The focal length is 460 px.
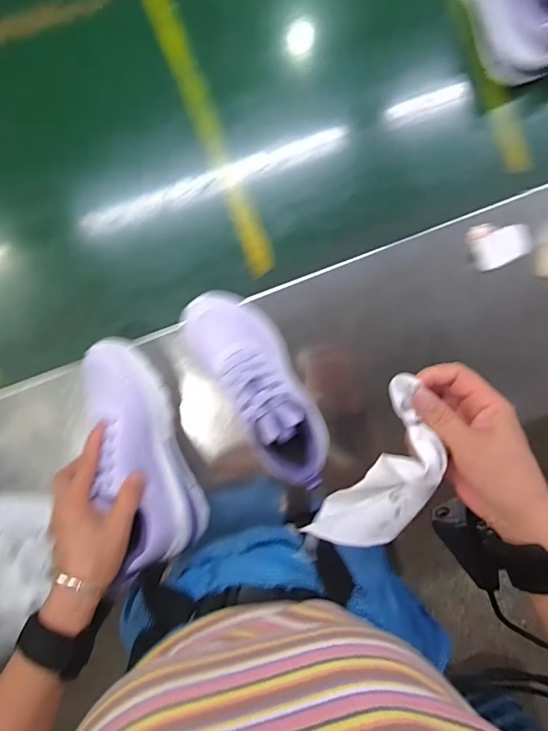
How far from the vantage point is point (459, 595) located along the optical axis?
1319mm

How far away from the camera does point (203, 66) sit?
860 millimetres

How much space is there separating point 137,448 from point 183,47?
1.518ft

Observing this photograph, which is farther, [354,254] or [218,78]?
[218,78]

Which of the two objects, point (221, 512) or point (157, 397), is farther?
point (221, 512)

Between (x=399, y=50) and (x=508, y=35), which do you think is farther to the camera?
(x=399, y=50)

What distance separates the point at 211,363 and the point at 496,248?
367 mm

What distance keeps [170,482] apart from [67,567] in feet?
0.364

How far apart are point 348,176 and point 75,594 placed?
0.519m

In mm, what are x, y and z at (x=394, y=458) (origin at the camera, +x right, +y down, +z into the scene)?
(91, 70, 344)

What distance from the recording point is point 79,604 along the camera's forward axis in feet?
1.161

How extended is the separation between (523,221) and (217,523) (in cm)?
52.4

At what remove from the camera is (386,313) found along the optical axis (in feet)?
1.786

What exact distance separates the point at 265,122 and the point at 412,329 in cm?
67.6

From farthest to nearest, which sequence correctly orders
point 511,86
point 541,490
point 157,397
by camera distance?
1. point 511,86
2. point 157,397
3. point 541,490

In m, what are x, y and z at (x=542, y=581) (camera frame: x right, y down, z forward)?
(0.181, 0.146, 0.309)

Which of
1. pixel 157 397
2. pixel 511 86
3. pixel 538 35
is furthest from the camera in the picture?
pixel 511 86

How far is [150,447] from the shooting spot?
43.8 cm

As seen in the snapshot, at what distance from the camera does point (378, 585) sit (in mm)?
459

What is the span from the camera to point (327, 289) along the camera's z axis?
534mm

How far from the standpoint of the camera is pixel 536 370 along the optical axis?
56.1cm

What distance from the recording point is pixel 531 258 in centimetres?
54.8

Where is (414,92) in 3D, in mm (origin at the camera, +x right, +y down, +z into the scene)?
(305, -592, 991)
